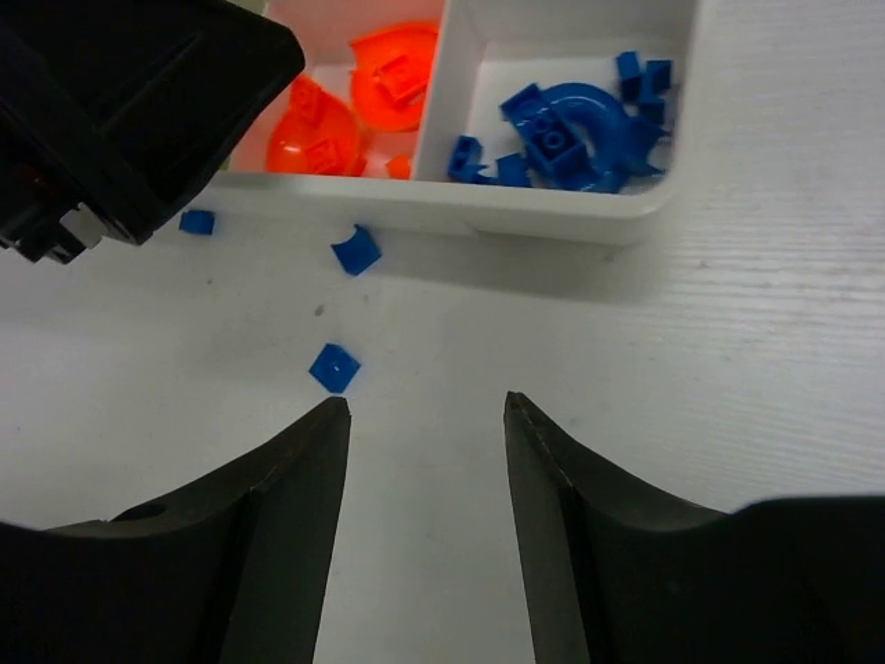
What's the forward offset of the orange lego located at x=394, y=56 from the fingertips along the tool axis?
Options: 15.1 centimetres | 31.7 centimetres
15.1 centimetres
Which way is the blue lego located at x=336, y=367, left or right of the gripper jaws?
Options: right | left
left
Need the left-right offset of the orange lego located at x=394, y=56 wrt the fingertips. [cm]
1.5 centimetres left
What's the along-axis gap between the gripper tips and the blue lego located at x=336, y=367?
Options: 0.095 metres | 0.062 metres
0.062 metres
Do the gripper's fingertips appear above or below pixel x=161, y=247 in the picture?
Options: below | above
below
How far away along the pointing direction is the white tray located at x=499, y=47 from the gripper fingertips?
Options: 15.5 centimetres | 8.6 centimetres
15.5 centimetres
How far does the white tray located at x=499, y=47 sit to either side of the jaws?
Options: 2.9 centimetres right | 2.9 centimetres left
2.9 centimetres right
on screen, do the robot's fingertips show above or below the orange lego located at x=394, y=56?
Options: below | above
below
